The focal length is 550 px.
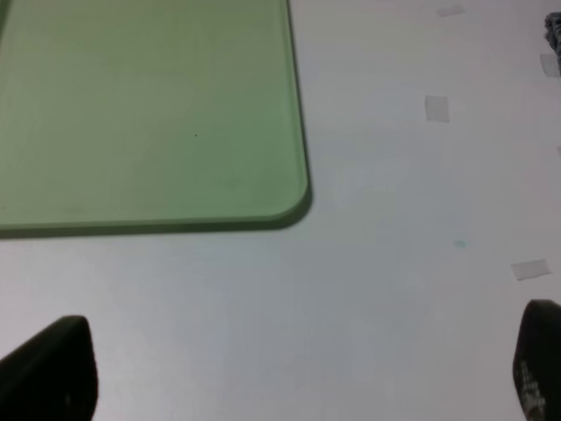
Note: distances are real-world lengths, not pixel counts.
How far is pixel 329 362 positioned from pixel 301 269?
0.063 metres

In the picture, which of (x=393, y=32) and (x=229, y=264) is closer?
(x=229, y=264)

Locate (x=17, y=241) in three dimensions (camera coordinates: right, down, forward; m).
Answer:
(-0.169, 0.020, 0.356)

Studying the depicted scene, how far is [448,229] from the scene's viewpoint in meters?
0.371

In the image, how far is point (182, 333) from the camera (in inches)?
12.66

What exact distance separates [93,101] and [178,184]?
102mm

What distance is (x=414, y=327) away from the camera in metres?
0.328

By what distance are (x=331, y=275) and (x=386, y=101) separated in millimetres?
162

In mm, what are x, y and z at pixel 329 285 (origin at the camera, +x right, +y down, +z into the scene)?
(31, 47, 343)

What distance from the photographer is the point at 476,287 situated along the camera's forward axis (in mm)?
346

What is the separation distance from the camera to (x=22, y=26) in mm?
458

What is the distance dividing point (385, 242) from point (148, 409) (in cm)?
17.7

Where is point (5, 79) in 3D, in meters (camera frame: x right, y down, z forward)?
(-0.212, -0.101, 0.426)

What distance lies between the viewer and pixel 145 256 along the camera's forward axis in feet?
1.154

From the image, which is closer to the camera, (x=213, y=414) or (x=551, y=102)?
(x=213, y=414)

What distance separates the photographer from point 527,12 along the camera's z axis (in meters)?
0.504

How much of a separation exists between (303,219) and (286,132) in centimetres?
7.6

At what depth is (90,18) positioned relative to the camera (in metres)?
0.465

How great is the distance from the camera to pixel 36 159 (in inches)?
15.25

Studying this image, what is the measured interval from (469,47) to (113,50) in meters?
0.299
